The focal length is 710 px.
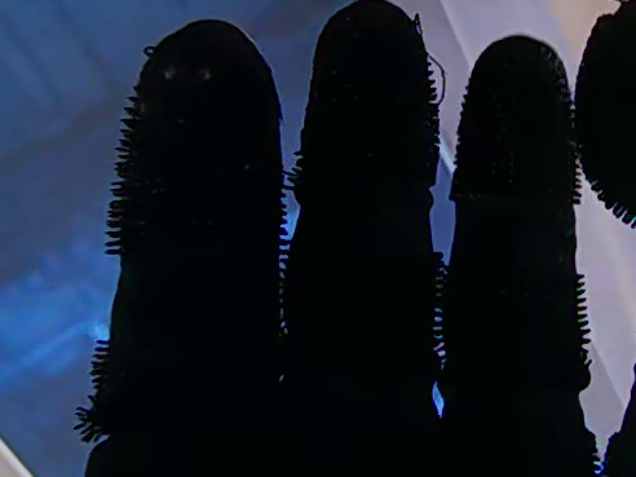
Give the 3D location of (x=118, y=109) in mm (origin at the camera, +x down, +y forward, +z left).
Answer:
(-51, 299, 74)

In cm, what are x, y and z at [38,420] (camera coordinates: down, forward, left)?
(7.2, 33.7, 10.8)

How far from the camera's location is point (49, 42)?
293mm

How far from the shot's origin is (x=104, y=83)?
29.6 cm

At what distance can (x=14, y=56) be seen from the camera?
0.296 metres

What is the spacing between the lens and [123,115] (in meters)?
0.300

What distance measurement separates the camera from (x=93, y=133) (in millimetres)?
304

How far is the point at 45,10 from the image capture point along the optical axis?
0.289 metres

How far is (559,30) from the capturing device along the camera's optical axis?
10.49 inches

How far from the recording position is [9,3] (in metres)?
0.290

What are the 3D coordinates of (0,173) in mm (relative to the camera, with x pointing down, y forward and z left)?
(-27, 311, 117)

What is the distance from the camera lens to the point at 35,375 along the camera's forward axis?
1.094ft
